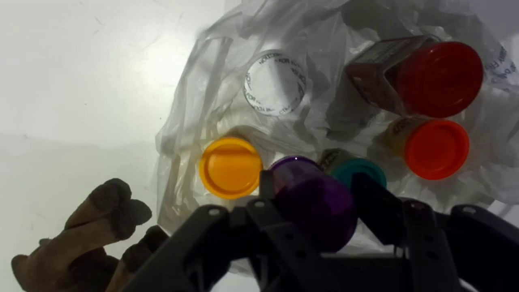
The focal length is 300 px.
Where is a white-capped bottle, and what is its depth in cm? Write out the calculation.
Location: (275, 82)
Edge pixels: (247, 70), (302, 99)
Size in the image = sqrt((302 - 247)^2 + (99 - 70)^2) = 62 px
Physical size ≈ 4.0 cm
Distance = focal length * physical size / size in the image = 300 * 4.0 / 62 = 19.4 cm
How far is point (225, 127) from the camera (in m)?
0.281
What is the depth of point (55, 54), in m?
0.258
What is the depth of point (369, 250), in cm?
28.4
